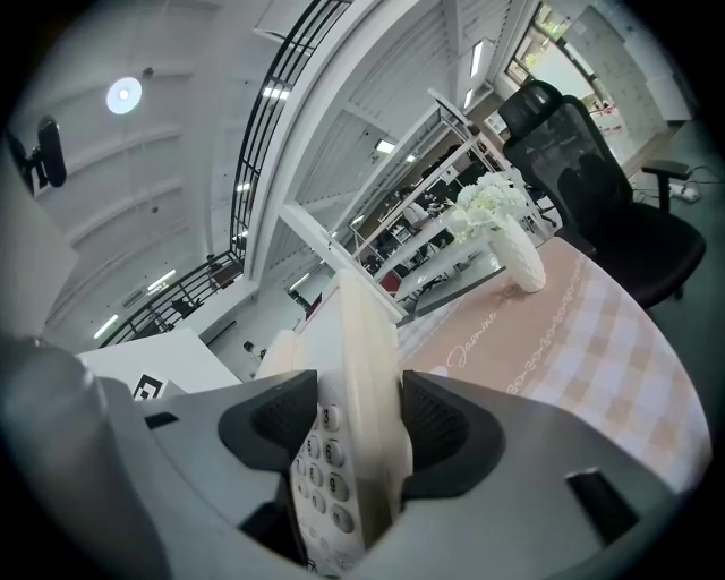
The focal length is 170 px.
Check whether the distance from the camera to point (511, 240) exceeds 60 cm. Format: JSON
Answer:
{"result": false}
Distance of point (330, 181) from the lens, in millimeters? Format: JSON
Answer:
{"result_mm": 2998}
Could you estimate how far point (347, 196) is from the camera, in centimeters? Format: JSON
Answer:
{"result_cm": 393.8}
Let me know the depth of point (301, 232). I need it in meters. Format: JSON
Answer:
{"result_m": 2.185}
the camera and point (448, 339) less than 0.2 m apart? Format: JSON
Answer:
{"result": false}
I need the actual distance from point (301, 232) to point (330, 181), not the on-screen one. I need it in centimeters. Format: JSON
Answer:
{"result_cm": 156.5}
